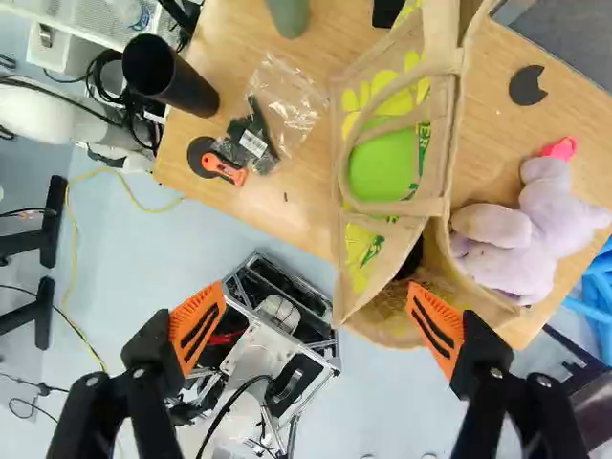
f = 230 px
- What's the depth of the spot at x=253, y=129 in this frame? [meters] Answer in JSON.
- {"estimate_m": 0.490}
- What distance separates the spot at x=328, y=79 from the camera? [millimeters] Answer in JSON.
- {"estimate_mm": 473}
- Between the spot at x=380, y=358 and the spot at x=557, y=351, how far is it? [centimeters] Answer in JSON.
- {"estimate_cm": 109.8}
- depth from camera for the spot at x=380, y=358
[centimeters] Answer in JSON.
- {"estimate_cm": 142.1}
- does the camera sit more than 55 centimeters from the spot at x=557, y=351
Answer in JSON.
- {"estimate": true}
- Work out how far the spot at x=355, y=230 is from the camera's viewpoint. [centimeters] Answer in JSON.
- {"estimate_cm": 48.7}
